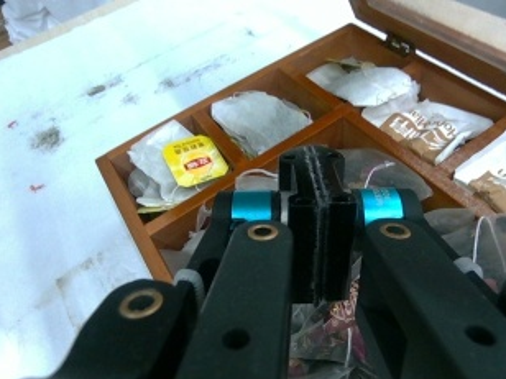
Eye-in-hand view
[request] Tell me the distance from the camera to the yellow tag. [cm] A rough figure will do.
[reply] 19 cm.
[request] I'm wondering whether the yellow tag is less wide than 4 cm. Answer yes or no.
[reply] Yes.
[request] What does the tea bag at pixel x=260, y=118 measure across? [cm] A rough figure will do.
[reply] 4 cm.
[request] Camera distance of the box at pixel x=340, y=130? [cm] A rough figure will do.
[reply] 20 cm.
